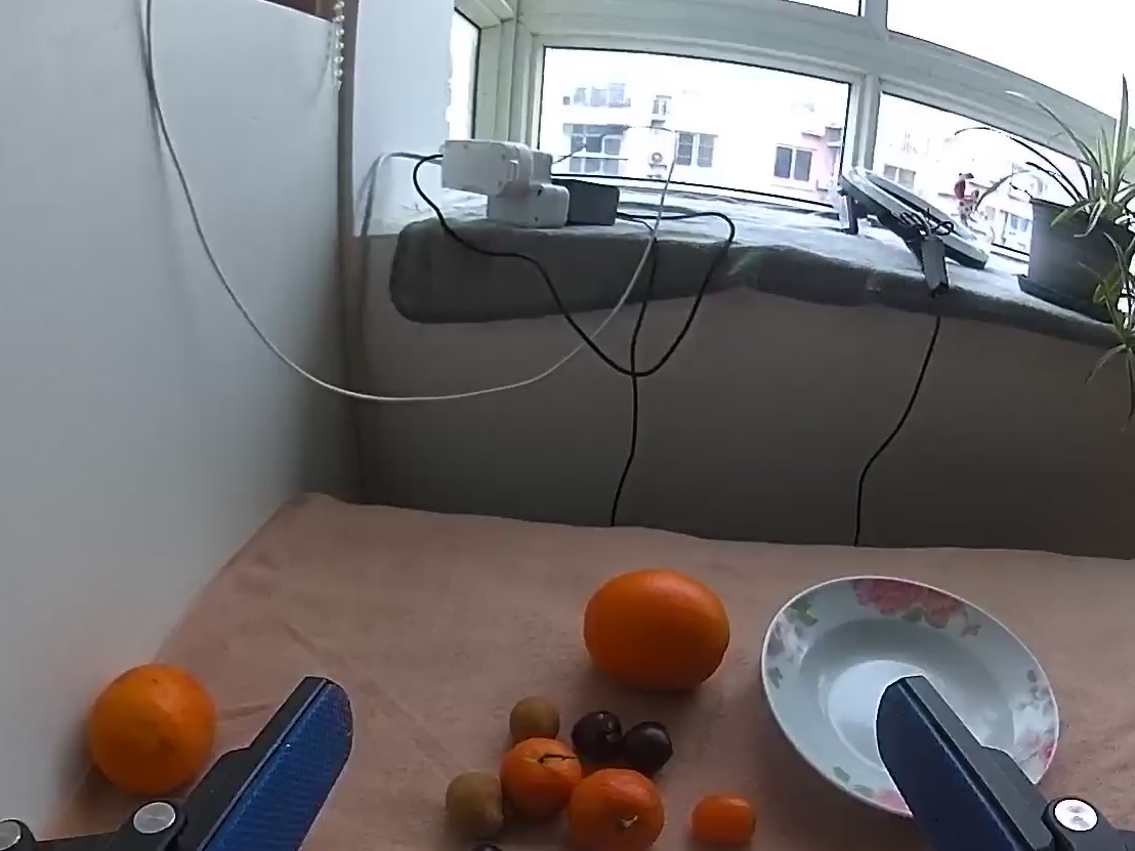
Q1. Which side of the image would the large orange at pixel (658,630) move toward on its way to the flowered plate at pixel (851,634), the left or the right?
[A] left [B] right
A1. [B] right

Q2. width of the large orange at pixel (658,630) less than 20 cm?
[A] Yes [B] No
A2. [A] Yes

